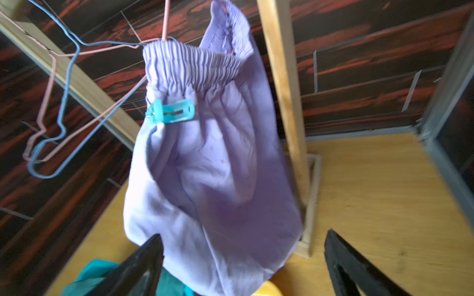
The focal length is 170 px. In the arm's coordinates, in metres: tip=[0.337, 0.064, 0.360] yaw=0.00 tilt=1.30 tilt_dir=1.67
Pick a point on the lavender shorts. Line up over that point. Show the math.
Lavender shorts: at (212, 166)
Going straight down, the gripper lands: below the image
Offset right in the image ≈ -0.038 m
Offset up in the image ≈ 0.078 m
Image right, in the arm's axes = (cos(yaw), sin(yaw)) = (cos(0.00), sin(0.00)) = (1.000, 0.000)
Image up, in the arm's axes = (-sin(yaw), cos(yaw)) = (0.000, 1.000)
Move = offset right × image right + offset up × image up = -0.038 × (1.000, 0.000) + 0.078 × (0.000, 1.000) = (-0.038, 0.078) m
Goal = tip + move = (0.337, 0.064) + (-0.038, 0.078) = (0.299, 0.142) m
Distance to move = √((-0.038)² + 0.078²) = 0.087 m
Already lined up (within 0.02 m)? 0.087 ≥ 0.02, so no
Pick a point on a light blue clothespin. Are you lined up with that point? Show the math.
Light blue clothespin: at (170, 111)
Going straight down, the gripper lands: below the image
Offset right in the image ≈ -0.049 m
Offset up in the image ≈ 0.088 m
Image right, in the arm's axes = (cos(yaw), sin(yaw)) = (cos(0.00), sin(0.00)) = (1.000, 0.000)
Image up, in the arm's axes = (-sin(yaw), cos(yaw)) = (0.000, 1.000)
Move = offset right × image right + offset up × image up = -0.049 × (1.000, 0.000) + 0.088 × (0.000, 1.000) = (-0.049, 0.088) m
Goal = tip + move = (0.337, 0.064) + (-0.049, 0.088) = (0.288, 0.152) m
Distance to move = √((-0.049)² + 0.088²) = 0.101 m
Lined up (within 0.02 m)? 0.101 ≥ 0.02, so no
